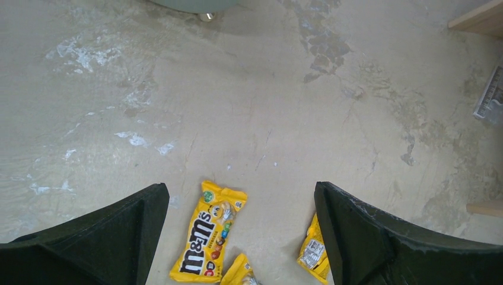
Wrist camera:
How much left-right adjustment before the fingers are lined up with the yellow packet at <198, 266>? Answer in cm. Roughly is fine. Say it as you would aloud.
left by six centimetres
What distance separates the yellow packet at <198, 266> from the camera? Answer in cm. Roughly is fine. Say it as you would aloud.
thirty-one centimetres
